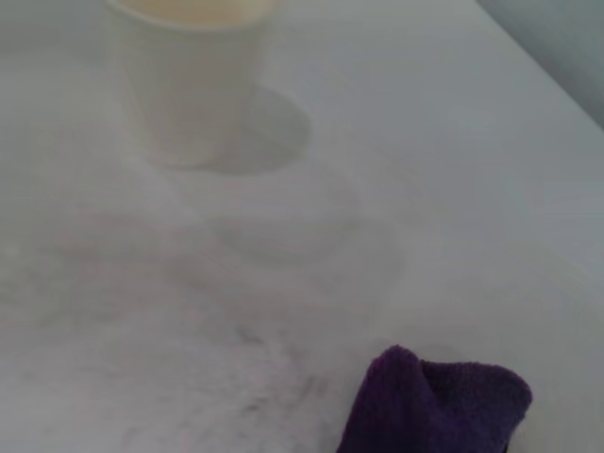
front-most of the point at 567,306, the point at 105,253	the point at 105,253
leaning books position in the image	not in the image
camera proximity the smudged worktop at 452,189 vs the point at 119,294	the point at 119,294
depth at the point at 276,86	31.7 cm
